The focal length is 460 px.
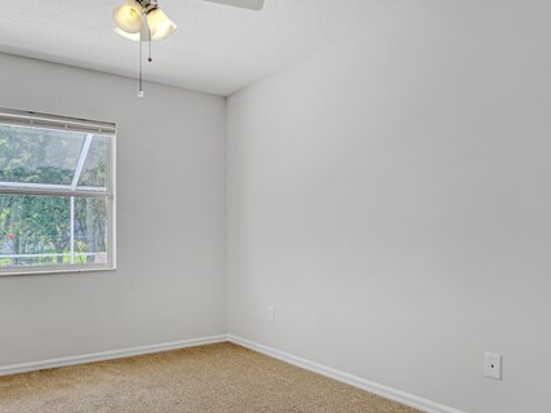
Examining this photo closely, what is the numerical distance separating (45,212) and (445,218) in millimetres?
2798

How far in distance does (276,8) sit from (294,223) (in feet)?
5.01

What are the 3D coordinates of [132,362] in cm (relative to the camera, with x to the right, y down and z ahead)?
(-112, 121, 343)

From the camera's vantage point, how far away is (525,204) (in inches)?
86.6

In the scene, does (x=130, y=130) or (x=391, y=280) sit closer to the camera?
(x=391, y=280)

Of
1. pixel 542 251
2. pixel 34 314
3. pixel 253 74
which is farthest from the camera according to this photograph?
pixel 253 74

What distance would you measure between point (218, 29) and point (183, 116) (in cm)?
126

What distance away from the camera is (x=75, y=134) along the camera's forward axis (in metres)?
3.52

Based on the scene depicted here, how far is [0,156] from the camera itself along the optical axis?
319 centimetres

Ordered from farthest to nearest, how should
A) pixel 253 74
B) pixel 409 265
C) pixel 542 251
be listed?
pixel 253 74 → pixel 409 265 → pixel 542 251

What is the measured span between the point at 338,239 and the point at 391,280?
50 cm

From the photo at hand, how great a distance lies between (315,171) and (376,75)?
77 cm

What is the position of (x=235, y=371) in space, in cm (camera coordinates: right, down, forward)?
(-29, 119, 324)

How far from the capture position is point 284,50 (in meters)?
3.33

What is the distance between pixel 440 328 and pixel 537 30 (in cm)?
152

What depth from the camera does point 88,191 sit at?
3.54 metres

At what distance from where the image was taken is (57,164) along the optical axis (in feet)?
11.3

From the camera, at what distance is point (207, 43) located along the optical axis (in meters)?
3.14

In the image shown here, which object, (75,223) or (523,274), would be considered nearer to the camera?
(523,274)

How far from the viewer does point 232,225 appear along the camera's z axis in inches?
165

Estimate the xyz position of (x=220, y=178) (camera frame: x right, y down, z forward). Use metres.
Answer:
(-0.52, -0.26, 4.25)

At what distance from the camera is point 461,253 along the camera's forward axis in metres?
2.44

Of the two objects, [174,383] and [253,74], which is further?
[253,74]
